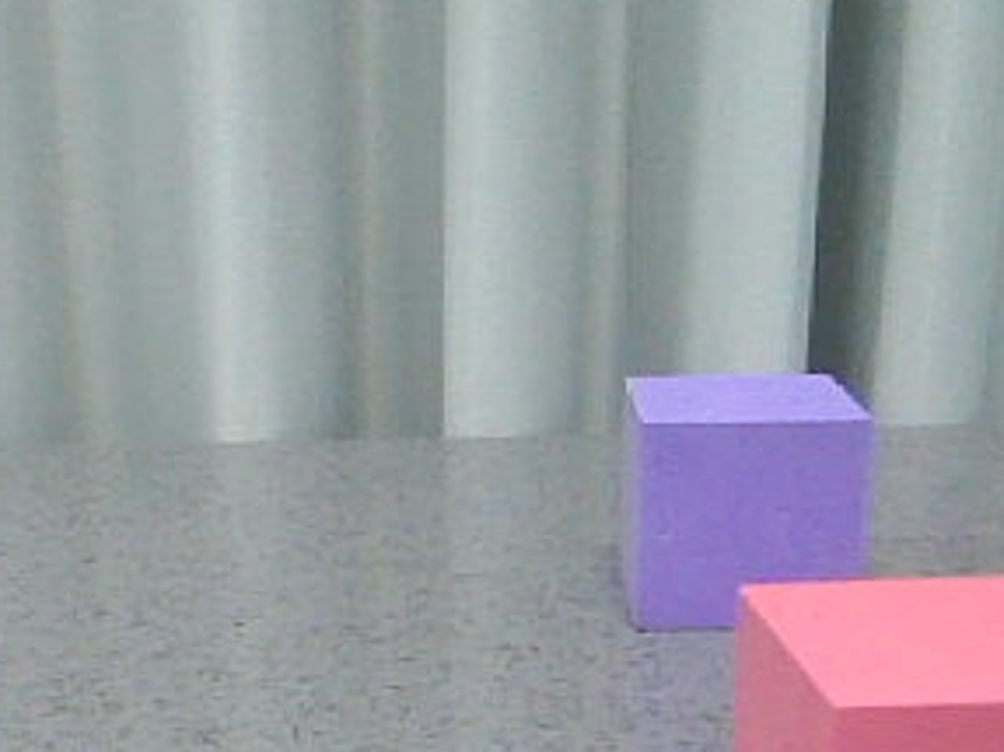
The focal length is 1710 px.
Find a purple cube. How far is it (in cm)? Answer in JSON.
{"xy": [750, 466], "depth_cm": 46.2}
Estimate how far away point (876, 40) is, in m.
0.674
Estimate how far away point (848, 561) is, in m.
0.470
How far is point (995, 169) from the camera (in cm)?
67.6
